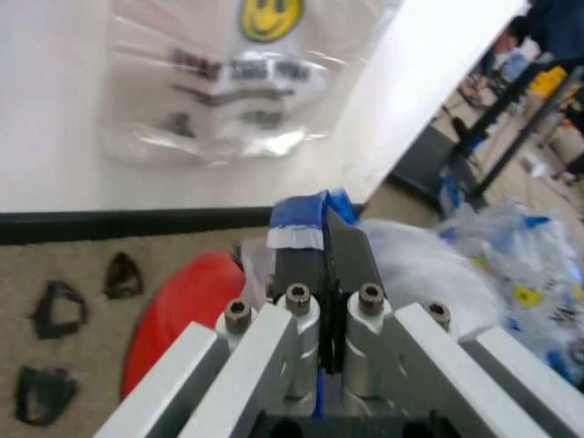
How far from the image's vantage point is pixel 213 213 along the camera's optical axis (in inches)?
22.83

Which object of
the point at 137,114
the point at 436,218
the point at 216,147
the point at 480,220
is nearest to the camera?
the point at 137,114

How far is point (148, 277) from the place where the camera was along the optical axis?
50.4cm

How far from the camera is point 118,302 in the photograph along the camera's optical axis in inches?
18.23

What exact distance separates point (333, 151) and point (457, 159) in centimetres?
98.4

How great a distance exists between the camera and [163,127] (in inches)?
13.30

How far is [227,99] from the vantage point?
0.359 metres

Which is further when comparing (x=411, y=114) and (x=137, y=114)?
(x=411, y=114)

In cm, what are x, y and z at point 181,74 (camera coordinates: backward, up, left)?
(-30.2, 11.2, 11.4)

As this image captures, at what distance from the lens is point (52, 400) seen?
0.374 metres

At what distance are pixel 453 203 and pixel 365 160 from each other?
0.554 meters

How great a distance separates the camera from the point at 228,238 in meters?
0.625

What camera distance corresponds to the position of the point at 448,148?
4.550ft

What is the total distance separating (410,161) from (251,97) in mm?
881

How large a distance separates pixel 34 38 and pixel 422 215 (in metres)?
1.113

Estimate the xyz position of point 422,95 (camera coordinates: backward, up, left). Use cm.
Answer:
(-63.2, 19.9, -27.6)

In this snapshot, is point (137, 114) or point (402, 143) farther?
point (402, 143)

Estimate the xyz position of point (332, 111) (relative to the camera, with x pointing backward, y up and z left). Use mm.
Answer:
(-525, 143, -71)

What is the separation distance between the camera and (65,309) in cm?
42.1

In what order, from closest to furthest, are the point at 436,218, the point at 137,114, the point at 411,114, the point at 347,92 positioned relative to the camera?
the point at 137,114, the point at 347,92, the point at 411,114, the point at 436,218

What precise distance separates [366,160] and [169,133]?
48.7 cm

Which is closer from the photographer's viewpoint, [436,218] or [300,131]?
[300,131]

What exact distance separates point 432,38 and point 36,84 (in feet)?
1.900
